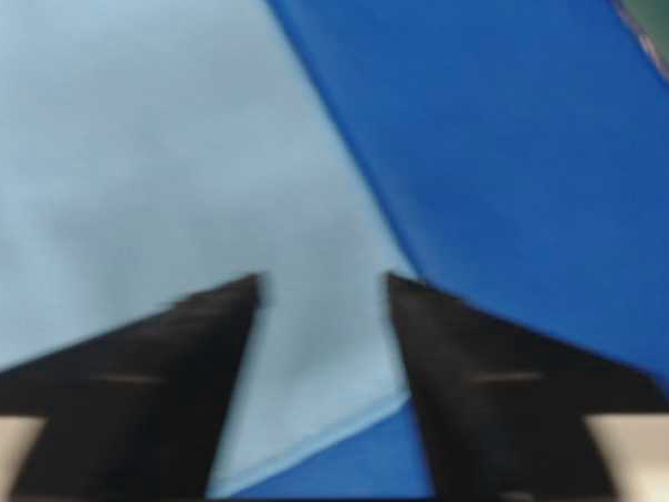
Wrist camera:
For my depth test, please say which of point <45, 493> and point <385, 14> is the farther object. point <385, 14>
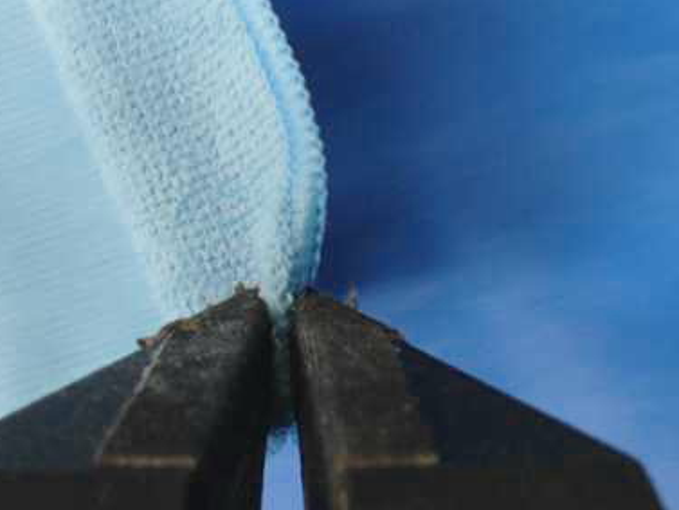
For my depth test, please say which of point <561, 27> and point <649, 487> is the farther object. point <561, 27>
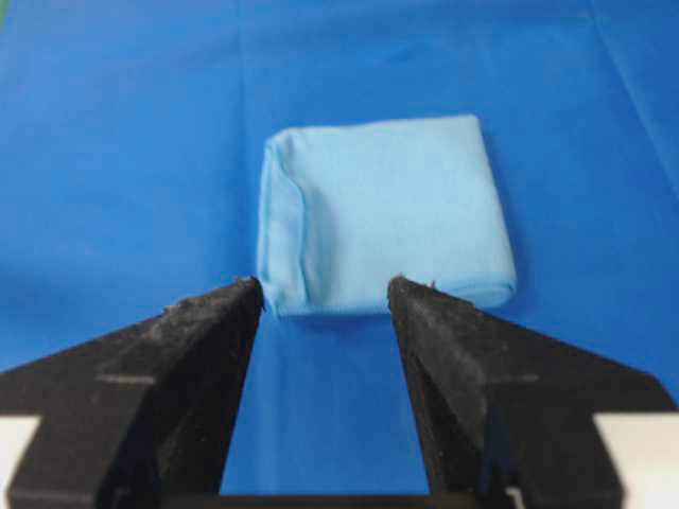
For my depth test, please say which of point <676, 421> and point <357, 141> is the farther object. point <357, 141>
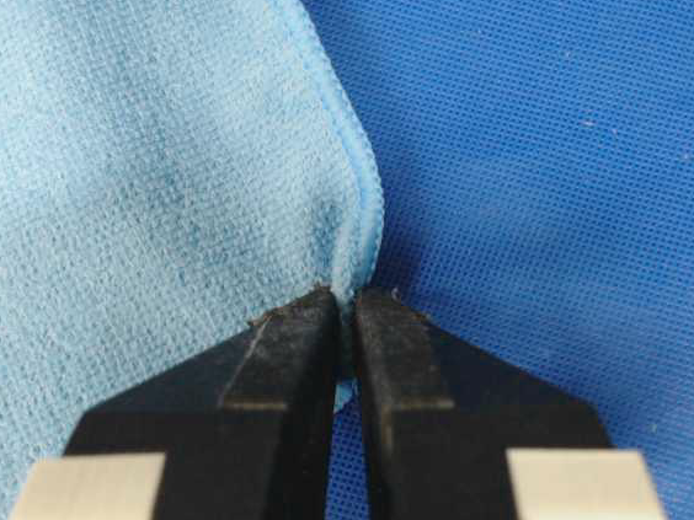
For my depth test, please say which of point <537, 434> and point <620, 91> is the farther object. point <620, 91>
